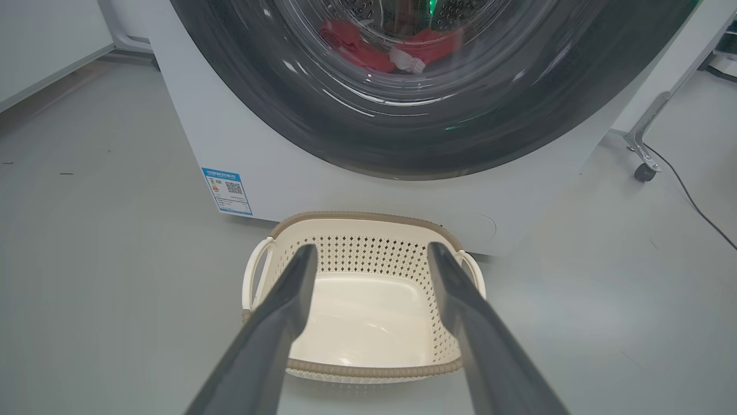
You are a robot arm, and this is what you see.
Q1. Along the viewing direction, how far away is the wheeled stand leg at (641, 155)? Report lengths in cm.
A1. 83.6

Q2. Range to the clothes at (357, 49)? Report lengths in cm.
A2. 32.0

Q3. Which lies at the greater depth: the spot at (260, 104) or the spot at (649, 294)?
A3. spot at (649, 294)

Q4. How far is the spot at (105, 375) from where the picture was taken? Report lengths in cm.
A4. 33.0

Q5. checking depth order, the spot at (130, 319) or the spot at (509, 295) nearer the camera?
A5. spot at (130, 319)

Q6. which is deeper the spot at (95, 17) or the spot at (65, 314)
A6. spot at (95, 17)

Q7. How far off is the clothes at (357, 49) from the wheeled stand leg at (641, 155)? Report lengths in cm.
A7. 99.6

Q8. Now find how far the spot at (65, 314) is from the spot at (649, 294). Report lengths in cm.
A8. 105.6

